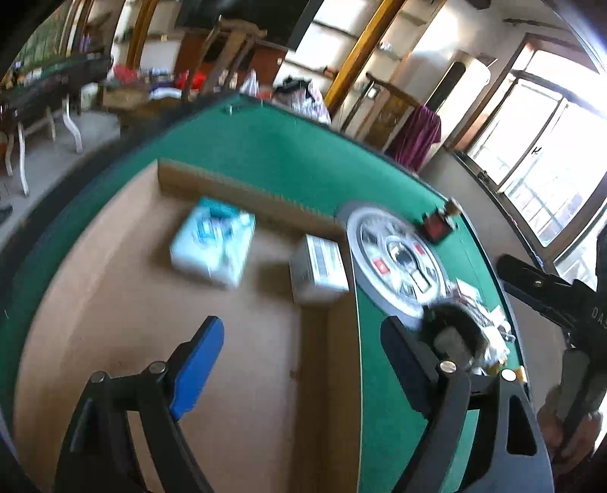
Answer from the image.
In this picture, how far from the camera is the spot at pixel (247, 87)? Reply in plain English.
The camera is 140.3 cm from the spot at pixel (247, 87).
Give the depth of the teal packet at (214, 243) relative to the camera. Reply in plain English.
17.1 cm.
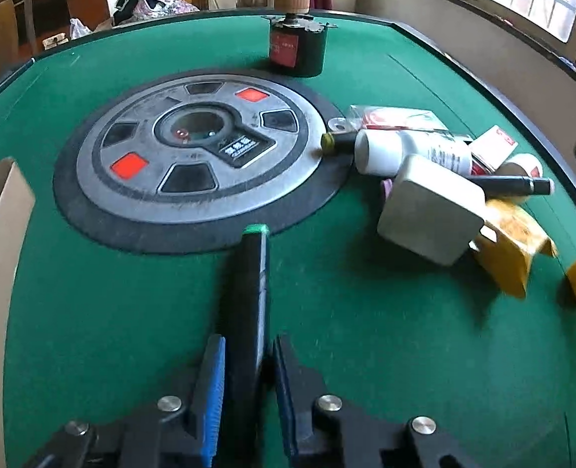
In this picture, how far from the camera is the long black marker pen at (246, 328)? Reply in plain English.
The camera is 11.6 cm from the long black marker pen at (246, 328).
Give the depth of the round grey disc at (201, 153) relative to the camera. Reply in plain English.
19.4 cm.
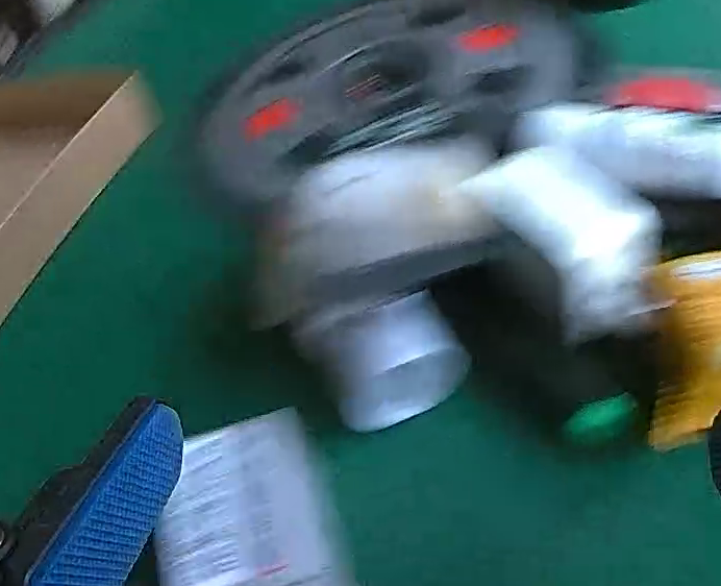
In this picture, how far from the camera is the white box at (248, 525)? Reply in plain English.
The camera is 14.8 cm from the white box at (248, 525).
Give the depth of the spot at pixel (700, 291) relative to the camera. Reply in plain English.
15.1 cm.
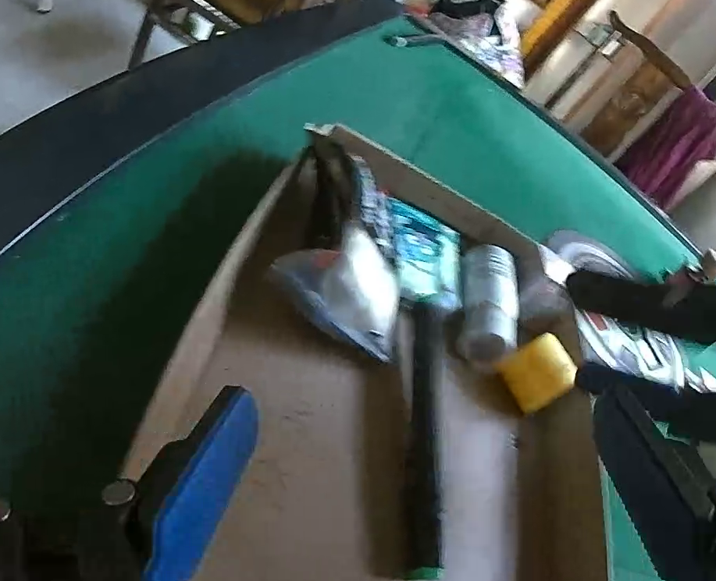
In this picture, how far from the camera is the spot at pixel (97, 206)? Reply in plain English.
The camera is 21.3 cm from the spot at pixel (97, 206).
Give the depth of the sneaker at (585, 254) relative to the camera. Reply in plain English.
45.6 cm.
